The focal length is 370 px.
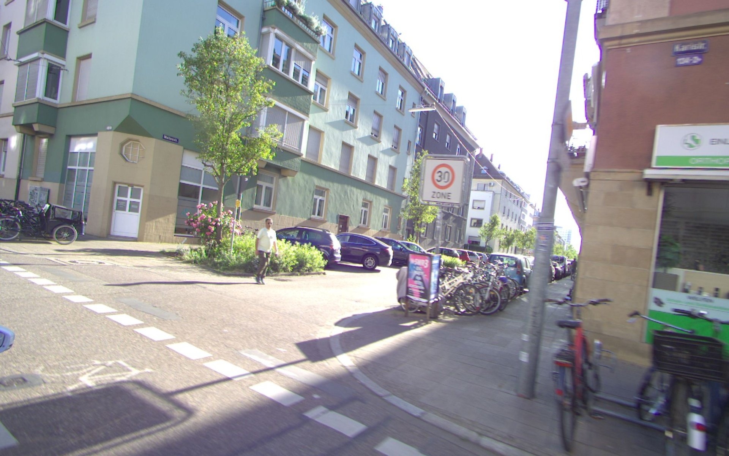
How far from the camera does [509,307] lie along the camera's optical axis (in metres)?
10.2

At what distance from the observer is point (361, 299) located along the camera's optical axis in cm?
936

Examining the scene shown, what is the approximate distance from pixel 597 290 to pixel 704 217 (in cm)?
491

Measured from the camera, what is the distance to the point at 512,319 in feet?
27.3

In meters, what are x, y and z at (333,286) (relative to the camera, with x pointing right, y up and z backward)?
(-0.99, -1.39, -11.24)

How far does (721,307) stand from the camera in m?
5.26

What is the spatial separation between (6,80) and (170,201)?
603 inches

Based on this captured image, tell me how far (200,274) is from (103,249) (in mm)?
4122

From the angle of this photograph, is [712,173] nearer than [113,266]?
Yes

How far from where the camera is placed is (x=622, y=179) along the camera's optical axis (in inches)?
230

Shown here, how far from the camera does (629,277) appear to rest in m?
5.75

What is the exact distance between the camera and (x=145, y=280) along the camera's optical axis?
764 cm

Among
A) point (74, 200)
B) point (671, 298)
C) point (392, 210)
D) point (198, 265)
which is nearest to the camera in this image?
point (671, 298)

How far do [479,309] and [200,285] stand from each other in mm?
6057

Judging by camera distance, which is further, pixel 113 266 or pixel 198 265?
pixel 198 265

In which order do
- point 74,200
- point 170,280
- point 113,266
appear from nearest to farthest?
point 170,280
point 113,266
point 74,200

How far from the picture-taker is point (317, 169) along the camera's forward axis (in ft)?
76.2

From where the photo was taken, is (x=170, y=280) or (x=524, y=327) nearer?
(x=524, y=327)

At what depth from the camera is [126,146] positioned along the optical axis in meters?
14.7

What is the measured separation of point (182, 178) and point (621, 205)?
1580cm

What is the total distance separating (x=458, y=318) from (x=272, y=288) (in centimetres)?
441

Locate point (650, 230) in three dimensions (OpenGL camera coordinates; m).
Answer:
(4.29, 0.12, -5.66)

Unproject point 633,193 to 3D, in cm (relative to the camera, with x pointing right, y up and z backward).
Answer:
(412, 66, -577)
